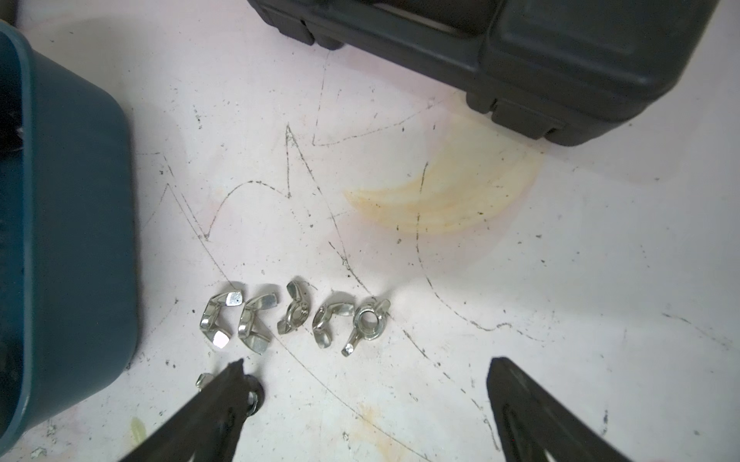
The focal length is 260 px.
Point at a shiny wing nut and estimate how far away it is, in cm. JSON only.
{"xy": [337, 308], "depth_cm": 16.5}
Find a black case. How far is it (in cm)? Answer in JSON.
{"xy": [566, 66], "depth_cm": 10.1}
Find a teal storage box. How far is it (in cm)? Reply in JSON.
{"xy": [68, 254], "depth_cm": 15.4}
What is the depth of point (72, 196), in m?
0.161
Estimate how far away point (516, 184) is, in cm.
15.8
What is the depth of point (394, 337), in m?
0.165
